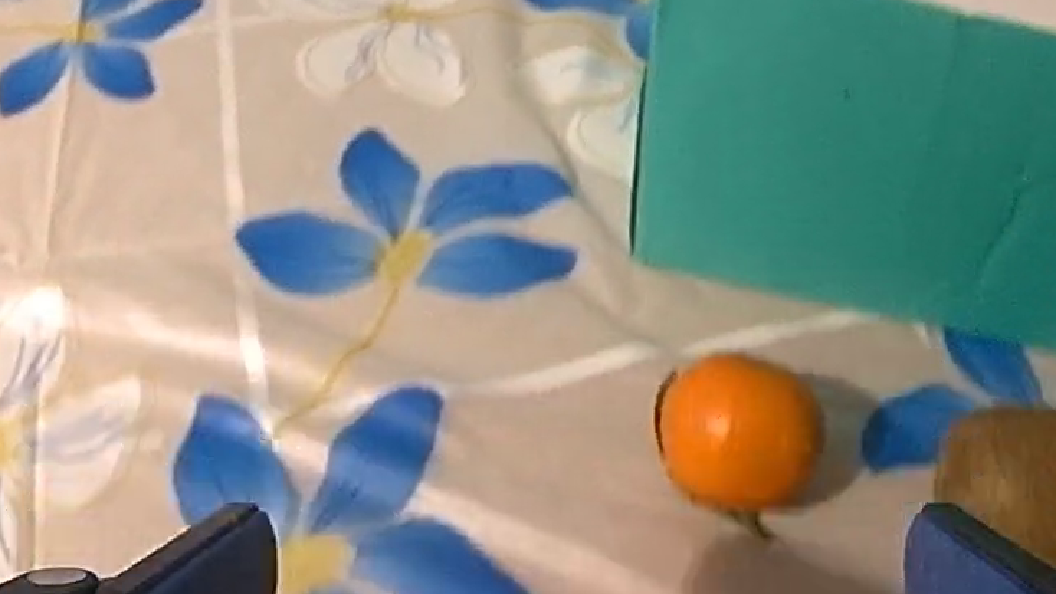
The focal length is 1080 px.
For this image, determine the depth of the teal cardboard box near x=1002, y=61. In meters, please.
0.251 meters
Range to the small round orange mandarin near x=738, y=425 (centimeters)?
25.2 centimeters
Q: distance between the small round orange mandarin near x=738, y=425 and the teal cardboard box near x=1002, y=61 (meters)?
0.111 meters
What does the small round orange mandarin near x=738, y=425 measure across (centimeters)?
4.1 centimeters
